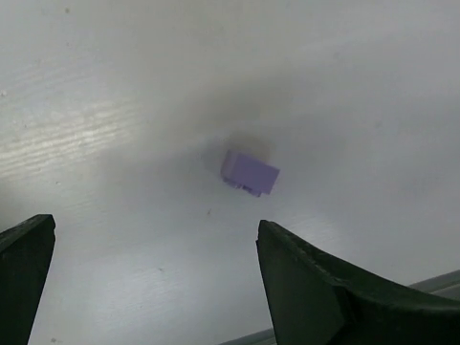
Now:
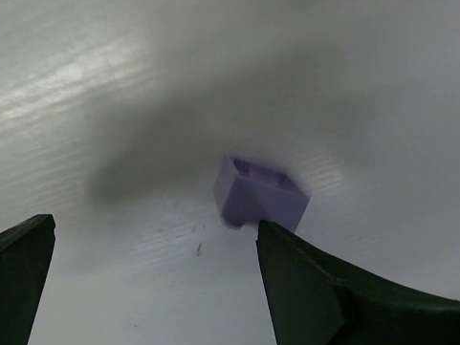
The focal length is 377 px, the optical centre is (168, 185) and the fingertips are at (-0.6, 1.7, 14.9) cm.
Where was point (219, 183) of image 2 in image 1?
[226, 162]
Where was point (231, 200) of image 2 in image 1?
[235, 169]
